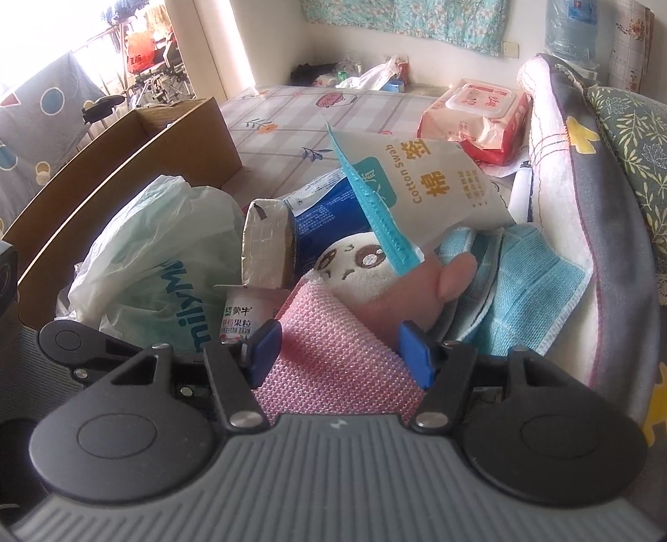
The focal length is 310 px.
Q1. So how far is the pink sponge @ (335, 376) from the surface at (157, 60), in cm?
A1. 237.8 centimetres

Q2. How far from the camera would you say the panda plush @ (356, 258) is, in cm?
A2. 19.0 centimetres

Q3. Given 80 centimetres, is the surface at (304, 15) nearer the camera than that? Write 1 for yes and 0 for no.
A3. 0

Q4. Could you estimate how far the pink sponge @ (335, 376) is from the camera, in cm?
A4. 14.7 centimetres

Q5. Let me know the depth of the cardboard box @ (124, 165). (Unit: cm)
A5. 27.9 centimetres

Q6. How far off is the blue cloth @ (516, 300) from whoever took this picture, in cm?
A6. 15.8 centimetres

